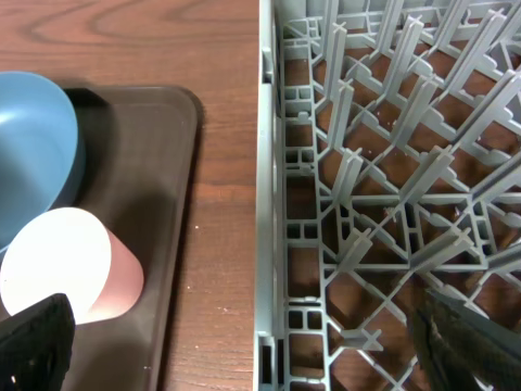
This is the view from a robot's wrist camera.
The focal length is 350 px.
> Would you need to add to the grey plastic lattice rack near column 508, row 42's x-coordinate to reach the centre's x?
no
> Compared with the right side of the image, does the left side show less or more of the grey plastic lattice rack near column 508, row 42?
less
